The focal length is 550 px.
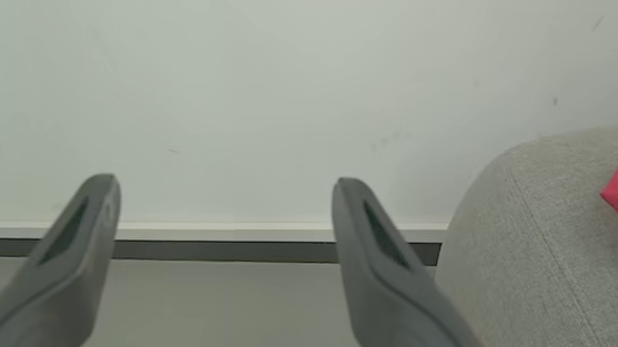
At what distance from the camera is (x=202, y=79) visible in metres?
0.679

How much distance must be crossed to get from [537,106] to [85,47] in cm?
56.1

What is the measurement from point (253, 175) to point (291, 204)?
70mm

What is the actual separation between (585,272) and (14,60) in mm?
676

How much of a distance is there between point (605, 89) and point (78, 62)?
64.2cm

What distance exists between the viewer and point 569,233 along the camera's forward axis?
0.356m

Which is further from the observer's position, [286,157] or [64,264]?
[286,157]

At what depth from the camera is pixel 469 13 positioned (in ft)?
2.053

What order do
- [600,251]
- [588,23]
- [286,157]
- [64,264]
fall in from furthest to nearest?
[286,157] > [588,23] > [600,251] > [64,264]

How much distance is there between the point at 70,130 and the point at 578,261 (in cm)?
63.4

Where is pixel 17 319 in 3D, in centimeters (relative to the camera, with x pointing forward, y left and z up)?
(7.1, 4.0, -2.0)

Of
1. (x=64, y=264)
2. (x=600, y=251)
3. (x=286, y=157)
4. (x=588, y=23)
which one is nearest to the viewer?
(x=64, y=264)

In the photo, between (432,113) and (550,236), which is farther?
(432,113)

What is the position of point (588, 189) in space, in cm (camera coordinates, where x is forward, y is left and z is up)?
(37.8, -18.0, -1.0)

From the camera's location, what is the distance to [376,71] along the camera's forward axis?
2.183 feet

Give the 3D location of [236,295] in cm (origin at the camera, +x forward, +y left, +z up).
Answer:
(77.8, 10.5, -17.6)

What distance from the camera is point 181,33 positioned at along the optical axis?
647 mm

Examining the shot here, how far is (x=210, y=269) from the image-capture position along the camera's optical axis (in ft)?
2.698

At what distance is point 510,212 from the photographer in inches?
15.91

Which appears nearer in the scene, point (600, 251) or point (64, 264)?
point (64, 264)

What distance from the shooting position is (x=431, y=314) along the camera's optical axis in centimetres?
7.8

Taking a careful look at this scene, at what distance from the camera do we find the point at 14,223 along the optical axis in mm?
817

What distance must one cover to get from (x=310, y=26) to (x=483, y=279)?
0.366 metres
